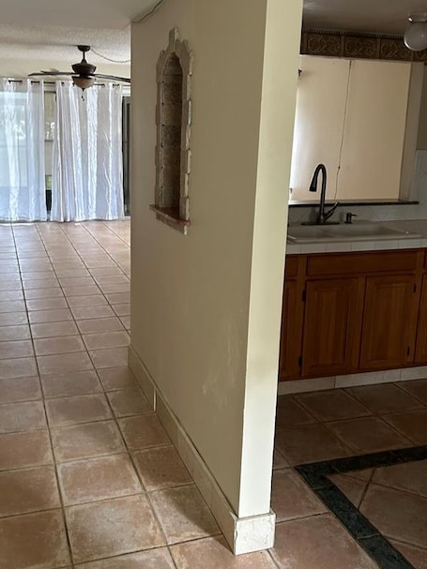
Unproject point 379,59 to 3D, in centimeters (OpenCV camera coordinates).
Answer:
(102, -139, 351)

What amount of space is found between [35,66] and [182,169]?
247 inches

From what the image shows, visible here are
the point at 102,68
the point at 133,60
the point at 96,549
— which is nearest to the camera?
the point at 96,549

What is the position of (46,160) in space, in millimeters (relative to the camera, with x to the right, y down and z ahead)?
(-2392, -1776, 7987)

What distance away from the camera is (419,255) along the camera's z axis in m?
3.26

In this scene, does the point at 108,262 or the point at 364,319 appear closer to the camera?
the point at 364,319

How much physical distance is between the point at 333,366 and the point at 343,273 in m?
0.55

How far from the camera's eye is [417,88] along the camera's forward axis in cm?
370

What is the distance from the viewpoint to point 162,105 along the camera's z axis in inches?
100

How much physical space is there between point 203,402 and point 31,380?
4.76 feet

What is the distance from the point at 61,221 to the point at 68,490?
245 inches

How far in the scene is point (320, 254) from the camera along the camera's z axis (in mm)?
3028

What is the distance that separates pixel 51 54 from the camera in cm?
640

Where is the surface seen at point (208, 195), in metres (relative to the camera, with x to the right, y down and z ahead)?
(-0.02, -0.34, 2.12)

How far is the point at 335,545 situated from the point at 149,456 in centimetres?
89

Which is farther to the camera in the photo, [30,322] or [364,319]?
[30,322]

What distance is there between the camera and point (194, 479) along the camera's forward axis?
2.45m

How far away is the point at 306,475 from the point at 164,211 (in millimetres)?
1324

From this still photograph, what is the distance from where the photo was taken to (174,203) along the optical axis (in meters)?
2.71

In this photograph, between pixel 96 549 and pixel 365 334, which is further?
pixel 365 334

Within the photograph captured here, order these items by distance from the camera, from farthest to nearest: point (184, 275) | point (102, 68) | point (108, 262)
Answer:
point (102, 68)
point (108, 262)
point (184, 275)

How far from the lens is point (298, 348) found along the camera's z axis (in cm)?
315

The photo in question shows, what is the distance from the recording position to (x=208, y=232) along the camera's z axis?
215cm
